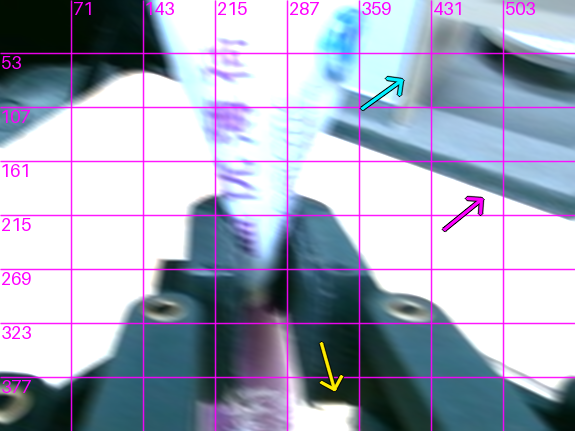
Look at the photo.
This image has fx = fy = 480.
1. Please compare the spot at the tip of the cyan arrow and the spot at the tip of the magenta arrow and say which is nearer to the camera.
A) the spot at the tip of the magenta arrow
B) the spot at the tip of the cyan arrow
A)
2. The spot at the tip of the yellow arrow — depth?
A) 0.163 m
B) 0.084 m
B)
